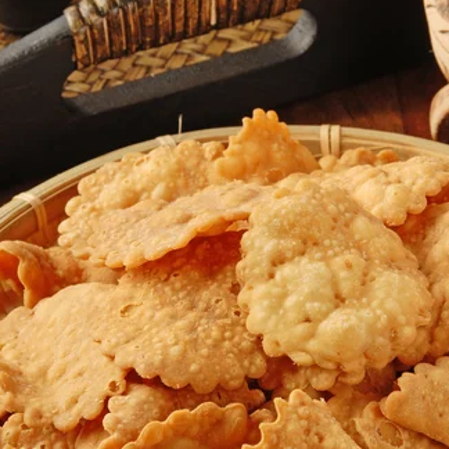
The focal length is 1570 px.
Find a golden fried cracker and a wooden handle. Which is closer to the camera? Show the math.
Golden fried cracker: pixel (166, 225), depth ≈ 60.8 cm
Wooden handle: pixel (179, 4), depth ≈ 70.8 cm
Comparison: 60.8 < 70.8
Closer to the camera: golden fried cracker
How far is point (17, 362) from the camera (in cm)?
61.4
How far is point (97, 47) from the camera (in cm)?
71.4
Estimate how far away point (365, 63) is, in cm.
82.2
